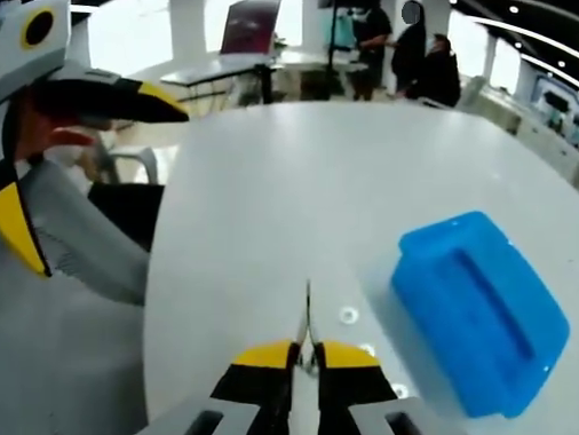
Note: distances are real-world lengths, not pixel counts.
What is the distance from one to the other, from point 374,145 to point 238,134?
26.7cm

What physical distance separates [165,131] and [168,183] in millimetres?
2919

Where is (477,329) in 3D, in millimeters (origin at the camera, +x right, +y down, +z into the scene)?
(170, 102, 154)

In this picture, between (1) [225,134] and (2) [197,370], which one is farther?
(1) [225,134]

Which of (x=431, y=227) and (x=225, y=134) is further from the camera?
(x=225, y=134)

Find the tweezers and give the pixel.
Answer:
[308,315]

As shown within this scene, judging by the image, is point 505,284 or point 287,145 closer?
point 505,284

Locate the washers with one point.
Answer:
[348, 315]

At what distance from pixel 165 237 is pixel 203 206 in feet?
0.21

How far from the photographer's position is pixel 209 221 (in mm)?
271

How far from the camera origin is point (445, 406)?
0.11m

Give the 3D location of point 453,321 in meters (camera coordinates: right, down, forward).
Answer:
(0.112, 0.072, 0.128)

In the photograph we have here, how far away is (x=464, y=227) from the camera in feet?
0.65

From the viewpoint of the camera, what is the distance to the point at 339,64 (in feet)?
5.43

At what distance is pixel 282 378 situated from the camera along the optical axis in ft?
0.22

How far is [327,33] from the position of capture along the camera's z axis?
147.9cm

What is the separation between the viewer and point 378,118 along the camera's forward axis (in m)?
0.55

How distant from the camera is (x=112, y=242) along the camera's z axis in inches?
7.74

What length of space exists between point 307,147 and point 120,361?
0.40 m
